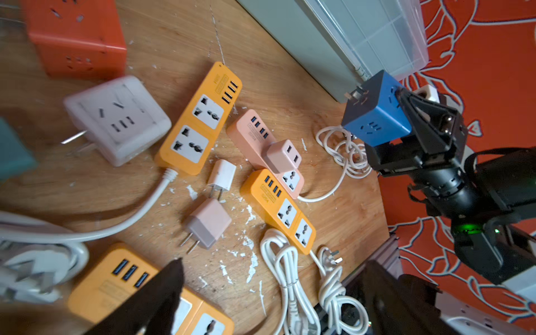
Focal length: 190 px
| shift to point the gripper at the white charger at x=121, y=120 | Left 13.0 cm, up 4.5 cm. |
| lateral move to align with the orange socket strip at x=263, y=192 | Left 1.1 cm. |
| the white charger at x=121, y=120 forward offset from the fingertips along the approach axis | 9.8 cm. |
| depth to the orange socket strip at x=263, y=192 | 28.4 cm. |
